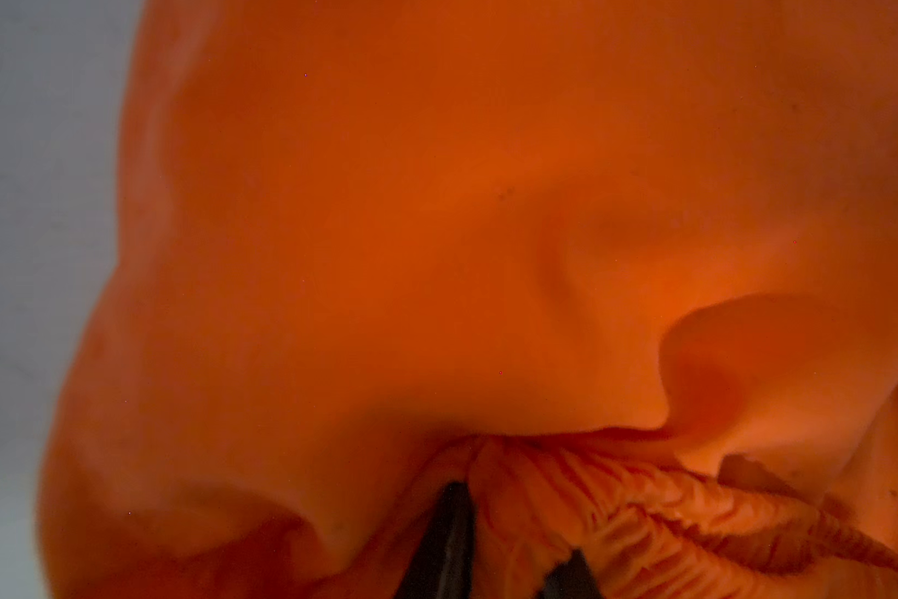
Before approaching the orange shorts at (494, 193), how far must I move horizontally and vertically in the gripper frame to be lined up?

0.1 in to the left and 2.7 in up

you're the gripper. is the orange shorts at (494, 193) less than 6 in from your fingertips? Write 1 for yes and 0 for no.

1

